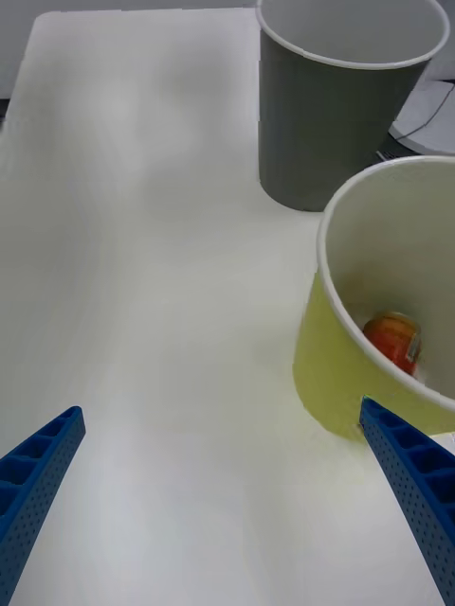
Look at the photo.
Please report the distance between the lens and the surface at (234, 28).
About 853 mm
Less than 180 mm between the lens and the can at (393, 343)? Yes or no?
No
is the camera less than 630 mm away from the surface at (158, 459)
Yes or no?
Yes
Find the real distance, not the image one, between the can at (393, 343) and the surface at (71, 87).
About 744 mm
